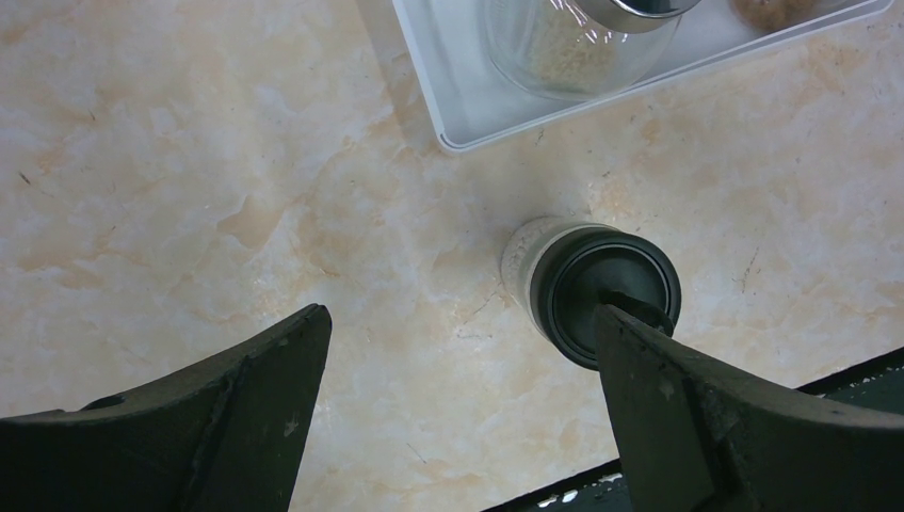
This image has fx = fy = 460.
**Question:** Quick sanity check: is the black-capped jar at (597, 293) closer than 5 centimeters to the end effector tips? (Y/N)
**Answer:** N

